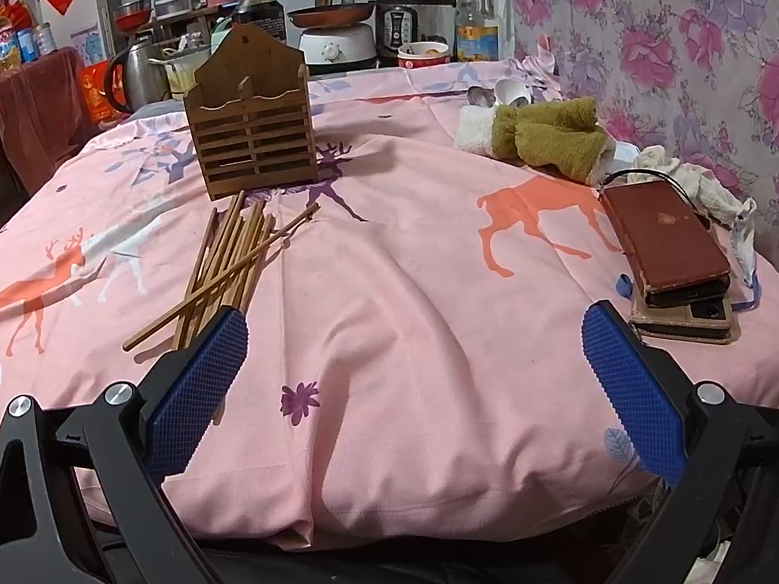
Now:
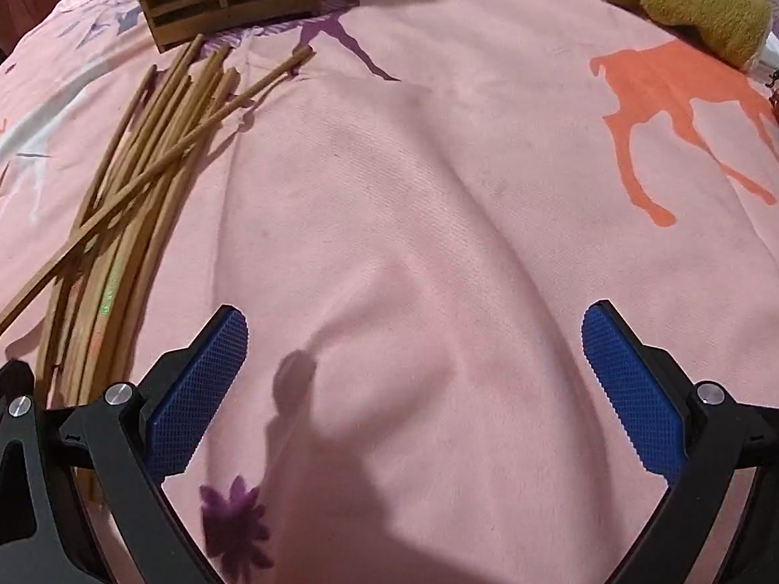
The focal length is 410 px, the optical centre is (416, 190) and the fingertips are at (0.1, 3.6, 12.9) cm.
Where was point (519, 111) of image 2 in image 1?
[433, 232]
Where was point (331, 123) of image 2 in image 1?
[335, 243]
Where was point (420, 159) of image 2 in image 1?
[379, 257]
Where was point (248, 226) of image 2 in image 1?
[296, 291]
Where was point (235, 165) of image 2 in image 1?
[284, 264]
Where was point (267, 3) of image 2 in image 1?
[284, 173]
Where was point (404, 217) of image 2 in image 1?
[372, 281]
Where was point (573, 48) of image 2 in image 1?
[469, 193]
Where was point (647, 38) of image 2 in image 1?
[518, 179]
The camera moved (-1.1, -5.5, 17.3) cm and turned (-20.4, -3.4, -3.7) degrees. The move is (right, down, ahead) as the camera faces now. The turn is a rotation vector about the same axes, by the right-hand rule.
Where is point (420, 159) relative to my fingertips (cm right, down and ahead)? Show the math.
Same point in image 1: (379, 257)
Lens distortion: small
Without the rotation = (379, 257) rotated by (20.4, 3.4, 3.7) degrees = (404, 108)
Parallax in y = 108 - 159 = -51 px
Pixels from centre = 108 - 190 = -82 px
Depth = (focal length * move down - pixels from centre * move ahead) / parallax = (410 * (-5.5) - (-82) * 17.3) / (-51) = (-2255 - (-1418.6)) / (-51) = -836.4 / (-51) = 16.4 cm
Right of the camera = (x - centre x) * depth / focal length = (420 - 416) * 16.4 / 410 = 0.2 cm
Down from the camera = (y - centre y) * depth / focal length = (159 - 190) * 16.4 / 410 = -1.2 cm
From the fingertips = (right, down, depth) - fingertips = (0.2, -1.2, 16.4) - (0.1, 3.6, 12.9) = (0.1, -4.8, 3.5) cm
If I closed now, would that point be between the fingertips? no
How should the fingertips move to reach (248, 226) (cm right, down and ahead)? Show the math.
Same point in image 1: (296, 291)
Lens distortion: small
Without the rotation = (296, 291) rotated by (20.4, 3.4, 3.7) degrees = (323, 136)
Parallax in y = 136 - 226 = -90 px
Pixels from centre = 136 - 190 = -54 px
Depth = (focal length * move down - pixels from centre * move ahead) / parallax = (410 * (-5.5) - (-54) * 17.3) / (-90) = (-2255 - (-934.2)) / (-90) = -1320.8 / (-90) = 14.7 cm
Right of the camera: about -6.5 cm
Down from the camera: about 1.4 cm
From the fingertips = (right, down, depth) - fingertips = (-6.5, 1.4, 14.7) - (0.1, 3.6, 12.9) = (-6.6, -2.2, 1.8) cm
If I closed now, would that point be between the fingertips? no
